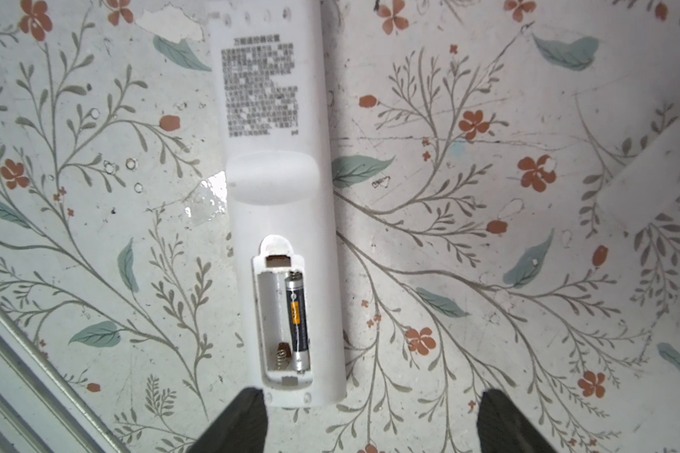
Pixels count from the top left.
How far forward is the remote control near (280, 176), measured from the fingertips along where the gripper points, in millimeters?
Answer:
78mm
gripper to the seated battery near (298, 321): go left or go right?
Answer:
left
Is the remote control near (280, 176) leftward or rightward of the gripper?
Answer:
left
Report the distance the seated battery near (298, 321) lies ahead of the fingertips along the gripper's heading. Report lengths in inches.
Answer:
2.3in
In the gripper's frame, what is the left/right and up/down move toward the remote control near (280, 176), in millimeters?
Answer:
39mm to the left and 37mm up
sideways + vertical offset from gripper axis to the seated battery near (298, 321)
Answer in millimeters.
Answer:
33mm to the left and 24mm down
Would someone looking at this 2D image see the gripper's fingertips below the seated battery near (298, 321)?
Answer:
yes
